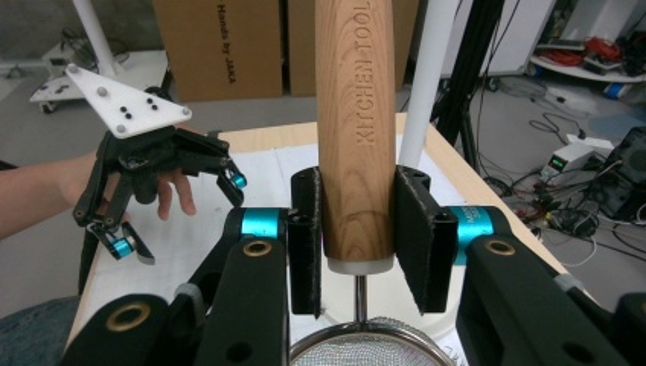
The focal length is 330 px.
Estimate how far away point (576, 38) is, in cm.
247.6
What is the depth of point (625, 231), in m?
1.347
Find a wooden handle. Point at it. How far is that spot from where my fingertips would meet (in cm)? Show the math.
Where the fingertips would meet: at (348, 202), depth ~ 11.2 cm
Wooden handle: at (355, 58), depth ~ 9.7 cm
Forward = object depth - fingertip depth = 9.7 - 11.2 = -1.5 cm
Right of the fingertips ~ 0.1 cm
Down from the fingertips ~ -4.3 cm
Straight-line distance = sqrt(forward**2 + right**2 + down**2) = sqrt((-1.5)**2 + 0.1**2 + (-4.3)**2) = 4.6 cm
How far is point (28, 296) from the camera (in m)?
1.069
